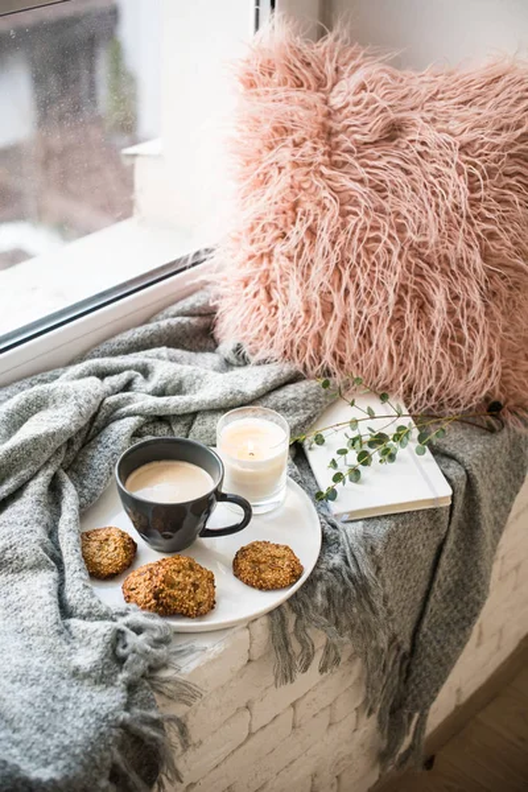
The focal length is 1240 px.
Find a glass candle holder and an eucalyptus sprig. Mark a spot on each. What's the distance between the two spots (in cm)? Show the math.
Glass candle holder: at (255, 456), depth ≈ 123.6 cm
Eucalyptus sprig: at (383, 437), depth ≈ 132.4 cm
Offset in the image plane ≈ 13.7 cm
Depth offset = 132.4 - 123.6 = 8.8 cm
Straight-line distance = √(offset in the image plane² + depth offset²) = √(13.7² + 8.8²) = 16.3 cm
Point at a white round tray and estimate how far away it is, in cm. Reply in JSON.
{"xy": [221, 556], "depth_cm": 120.9}
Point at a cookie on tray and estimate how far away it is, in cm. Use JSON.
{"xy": [172, 588], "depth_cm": 113.8}
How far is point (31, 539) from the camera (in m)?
1.16
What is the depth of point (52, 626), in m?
1.09
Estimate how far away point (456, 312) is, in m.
1.34
